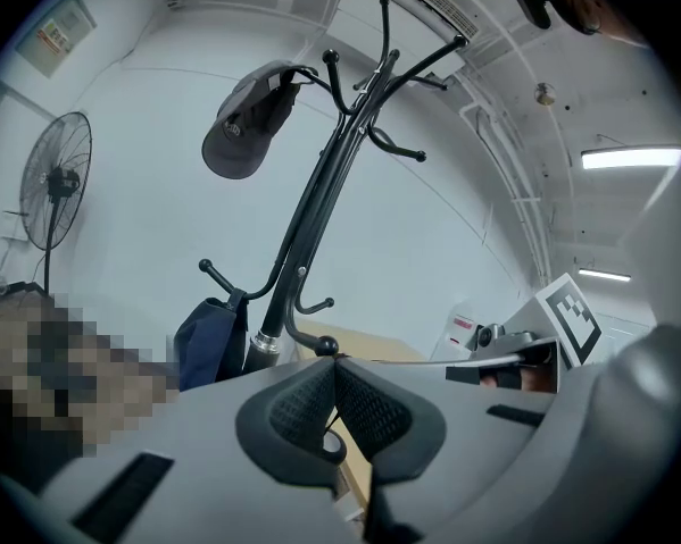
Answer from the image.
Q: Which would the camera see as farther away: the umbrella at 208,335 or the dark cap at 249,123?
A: The dark cap
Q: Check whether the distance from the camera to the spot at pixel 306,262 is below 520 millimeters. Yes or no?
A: Yes
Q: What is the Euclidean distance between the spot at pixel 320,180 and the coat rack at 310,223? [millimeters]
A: Roughly 72 millimeters
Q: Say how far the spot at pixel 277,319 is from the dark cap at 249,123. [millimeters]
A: Roughly 395 millimeters
